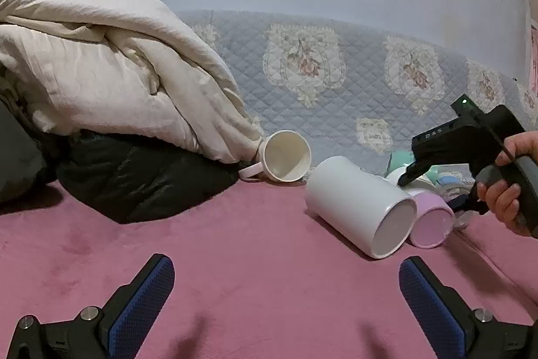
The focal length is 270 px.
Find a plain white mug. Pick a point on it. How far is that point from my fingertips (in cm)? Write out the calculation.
Where the fingertips would meet: pixel (284, 248), depth ≈ 13.1 cm
Plain white mug: pixel (362, 206), depth ≈ 25.3 cm
Ahead = object depth - fingertip depth = 25.3 - 13.1 = 12.2 cm
Right of the fingertips ≈ 7.6 cm
Down from the fingertips ≈ -0.7 cm
Distance = √(ahead² + right² + down²) = √(12.2² + 7.6² + (-0.7)²) = 14.4 cm
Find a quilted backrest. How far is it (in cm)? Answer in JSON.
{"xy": [329, 72], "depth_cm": 57.8}
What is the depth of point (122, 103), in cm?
24.1
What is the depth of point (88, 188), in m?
0.255
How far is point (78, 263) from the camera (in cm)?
18.9
